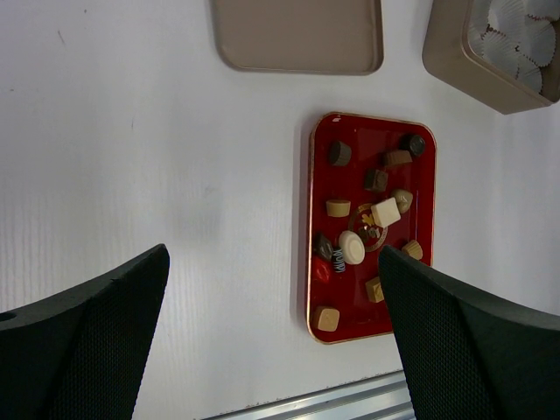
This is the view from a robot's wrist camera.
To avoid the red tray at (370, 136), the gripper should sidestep left.
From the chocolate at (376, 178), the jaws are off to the left as seen in the photo.
